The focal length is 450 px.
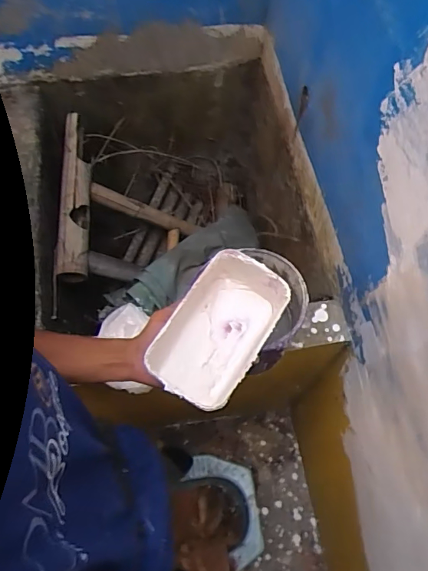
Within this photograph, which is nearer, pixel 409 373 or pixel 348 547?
pixel 409 373

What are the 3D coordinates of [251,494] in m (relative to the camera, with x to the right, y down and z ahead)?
(0.124, 0.680, 1.480)

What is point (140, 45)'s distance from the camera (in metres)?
1.182

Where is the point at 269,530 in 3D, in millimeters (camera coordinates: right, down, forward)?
(178, 782, 1451)

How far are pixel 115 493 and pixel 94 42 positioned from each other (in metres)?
1.055

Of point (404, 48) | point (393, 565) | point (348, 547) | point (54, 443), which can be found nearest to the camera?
point (54, 443)

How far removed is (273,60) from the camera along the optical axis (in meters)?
1.180

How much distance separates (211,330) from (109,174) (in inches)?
42.28

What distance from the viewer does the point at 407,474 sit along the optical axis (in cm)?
80.4

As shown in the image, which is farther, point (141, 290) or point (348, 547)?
point (348, 547)

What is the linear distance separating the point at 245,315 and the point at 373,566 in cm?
75.0

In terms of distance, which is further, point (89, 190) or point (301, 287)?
point (89, 190)

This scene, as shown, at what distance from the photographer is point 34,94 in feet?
4.069

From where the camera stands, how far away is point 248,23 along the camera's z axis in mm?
1173

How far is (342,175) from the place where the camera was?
915mm

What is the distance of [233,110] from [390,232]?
3.189 feet

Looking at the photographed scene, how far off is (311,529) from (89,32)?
156.9 cm

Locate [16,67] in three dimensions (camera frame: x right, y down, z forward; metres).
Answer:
(-0.509, -0.563, 1.173)

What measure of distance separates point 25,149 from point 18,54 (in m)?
0.239

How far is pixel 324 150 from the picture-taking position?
38.22 inches

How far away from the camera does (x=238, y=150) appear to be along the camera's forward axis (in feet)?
5.401

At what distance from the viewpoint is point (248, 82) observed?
138.7 centimetres

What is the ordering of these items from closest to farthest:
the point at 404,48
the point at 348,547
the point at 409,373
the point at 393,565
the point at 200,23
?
the point at 404,48
the point at 409,373
the point at 393,565
the point at 200,23
the point at 348,547
